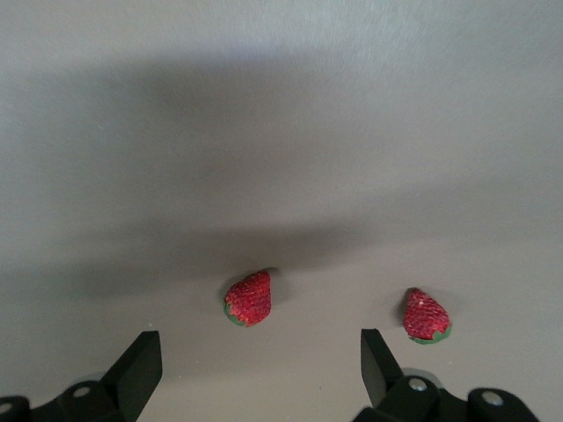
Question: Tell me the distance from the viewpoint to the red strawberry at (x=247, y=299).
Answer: 22.3 centimetres

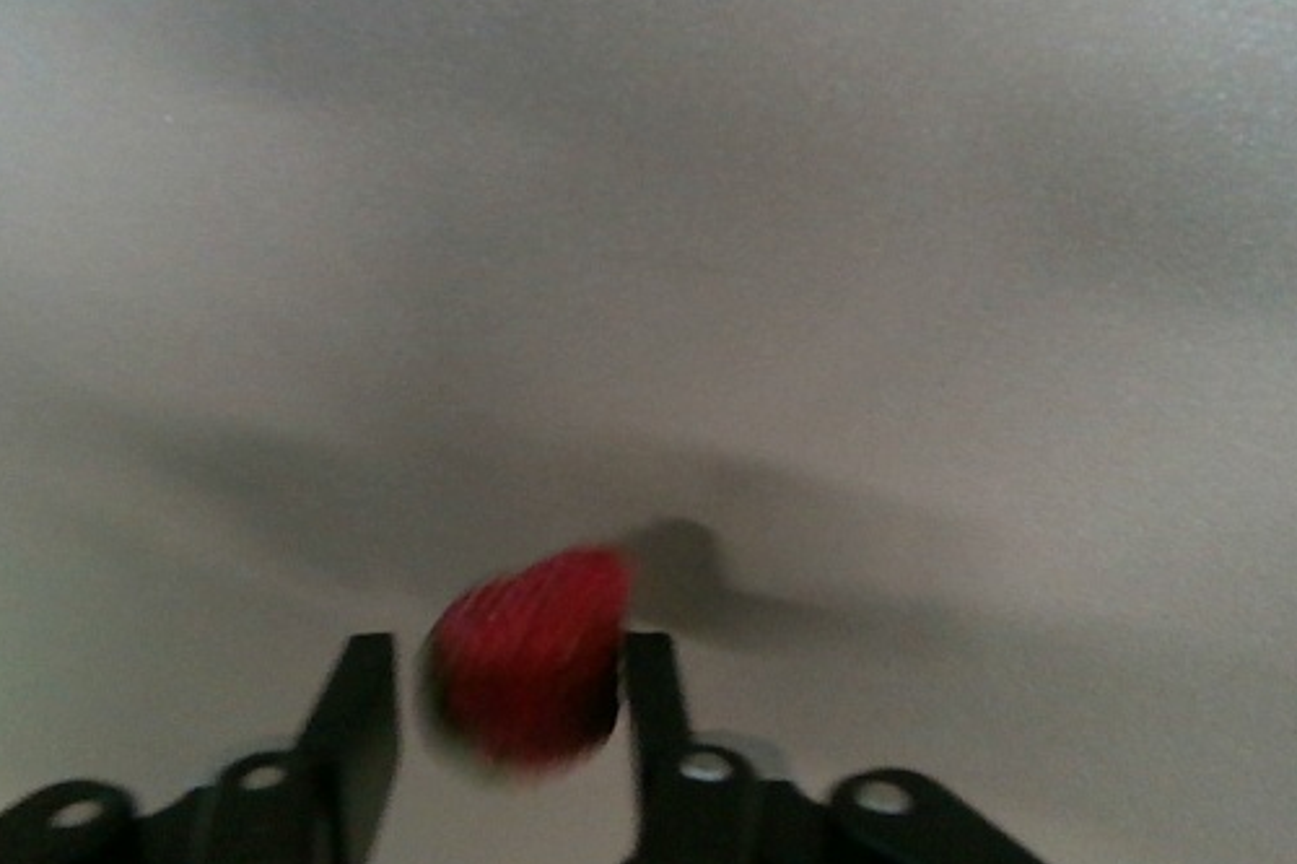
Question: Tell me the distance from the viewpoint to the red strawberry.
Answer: 14.3 centimetres

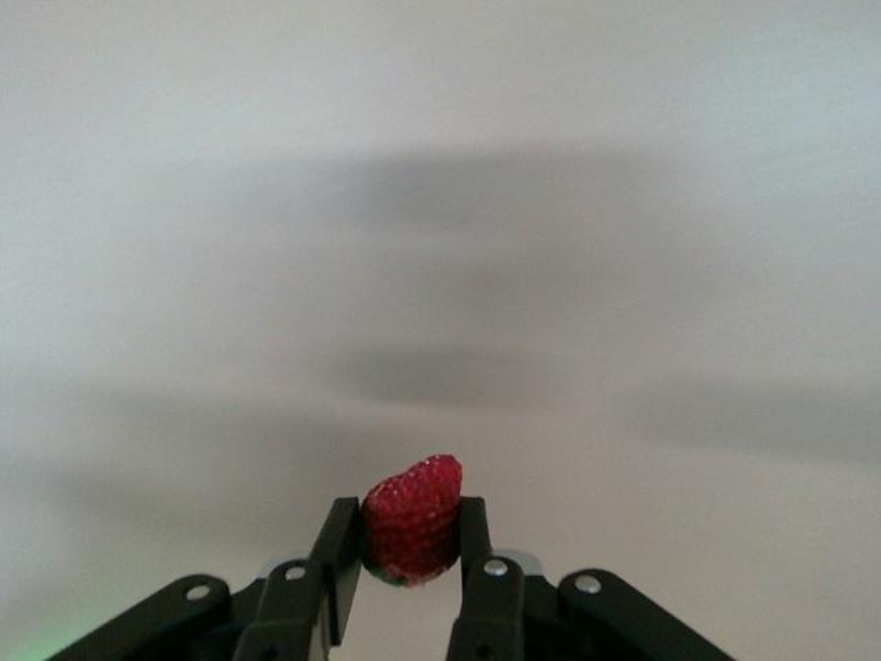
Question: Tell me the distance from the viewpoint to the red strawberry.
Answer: 14.2 centimetres

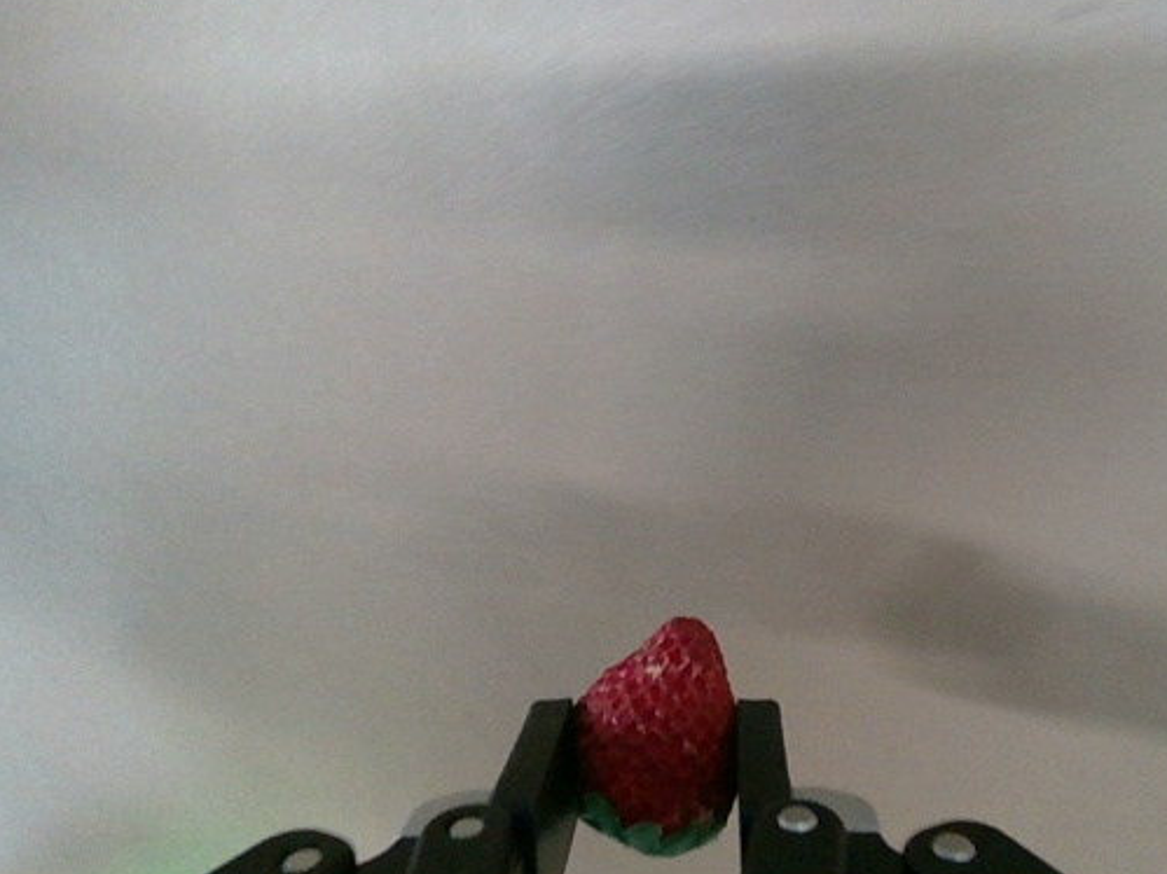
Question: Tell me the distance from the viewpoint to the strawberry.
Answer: 14.0 centimetres

